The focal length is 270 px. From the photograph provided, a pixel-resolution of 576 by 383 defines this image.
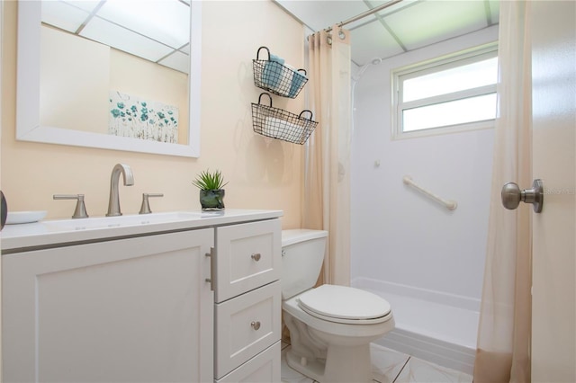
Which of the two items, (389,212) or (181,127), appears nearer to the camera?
(181,127)

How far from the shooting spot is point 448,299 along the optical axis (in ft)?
7.16

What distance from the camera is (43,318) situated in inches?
20.9

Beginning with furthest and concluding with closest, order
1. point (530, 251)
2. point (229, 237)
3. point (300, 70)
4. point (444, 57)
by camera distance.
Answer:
1. point (444, 57)
2. point (300, 70)
3. point (530, 251)
4. point (229, 237)

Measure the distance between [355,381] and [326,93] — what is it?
5.53 ft

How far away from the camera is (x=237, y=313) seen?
93 centimetres

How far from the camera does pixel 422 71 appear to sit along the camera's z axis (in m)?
2.41

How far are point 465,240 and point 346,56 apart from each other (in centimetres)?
171

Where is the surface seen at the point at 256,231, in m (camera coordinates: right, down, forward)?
(-0.12, 0.15, 1.00)

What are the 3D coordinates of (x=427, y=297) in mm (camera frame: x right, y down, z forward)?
(1190, 900, 2271)

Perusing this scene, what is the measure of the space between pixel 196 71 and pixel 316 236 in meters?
1.10

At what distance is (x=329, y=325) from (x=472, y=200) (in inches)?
65.5

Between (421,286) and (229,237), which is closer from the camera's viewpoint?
(229,237)

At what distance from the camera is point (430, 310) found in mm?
2100

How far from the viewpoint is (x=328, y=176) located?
71.2 inches

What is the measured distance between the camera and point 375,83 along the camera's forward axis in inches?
102

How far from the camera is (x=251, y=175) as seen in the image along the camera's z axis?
1611 mm

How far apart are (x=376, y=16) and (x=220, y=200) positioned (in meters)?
1.72

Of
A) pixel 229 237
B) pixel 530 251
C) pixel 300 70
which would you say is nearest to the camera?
pixel 229 237

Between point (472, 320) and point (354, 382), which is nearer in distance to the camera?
point (354, 382)

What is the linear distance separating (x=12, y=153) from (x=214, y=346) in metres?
0.88

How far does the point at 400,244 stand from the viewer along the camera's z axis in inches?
96.3

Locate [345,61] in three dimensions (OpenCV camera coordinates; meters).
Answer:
(0.39, -0.90, 1.84)
